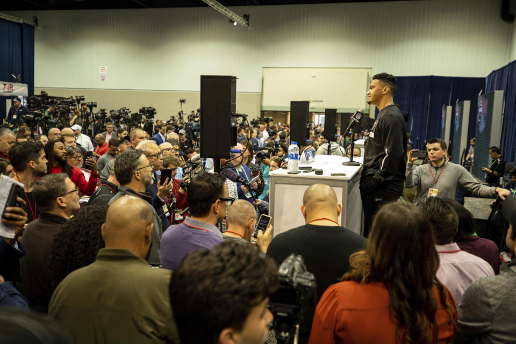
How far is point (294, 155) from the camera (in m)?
3.541
